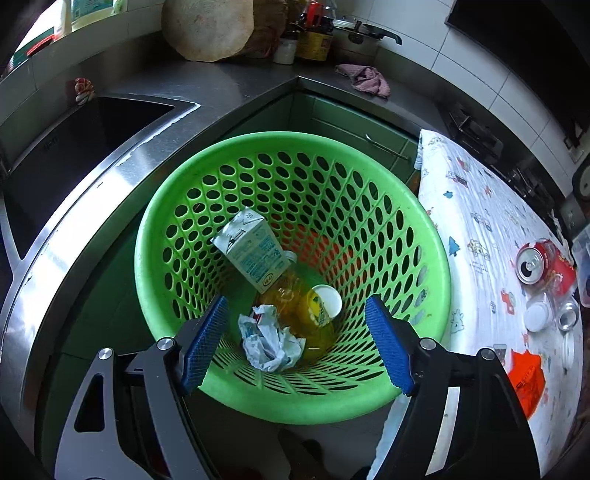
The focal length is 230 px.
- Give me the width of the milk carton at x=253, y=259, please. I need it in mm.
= 62
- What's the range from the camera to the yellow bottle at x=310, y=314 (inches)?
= 11
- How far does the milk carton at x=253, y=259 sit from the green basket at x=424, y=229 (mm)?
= 201
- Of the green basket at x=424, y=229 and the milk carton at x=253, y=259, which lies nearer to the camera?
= green basket
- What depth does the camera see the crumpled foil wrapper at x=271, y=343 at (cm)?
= 23
